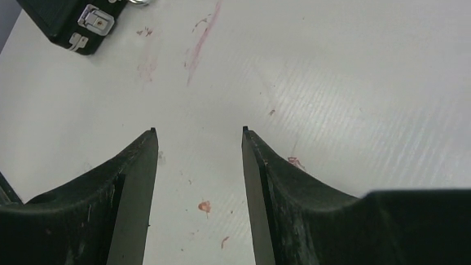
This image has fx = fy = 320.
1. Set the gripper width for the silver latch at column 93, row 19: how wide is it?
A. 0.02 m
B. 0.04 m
B. 0.04 m
